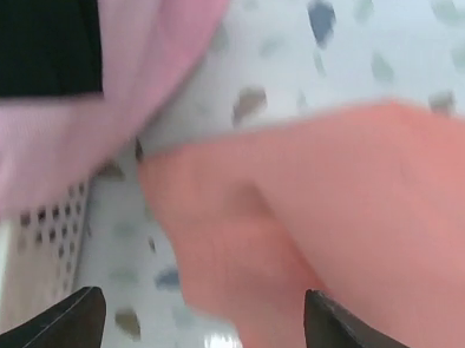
Q: Current distance from fingertips to the pink cloth located at (14, 153)?
1) 13.3cm 2) 8.7cm 3) 5.6cm 4) 3.7cm
A: 2
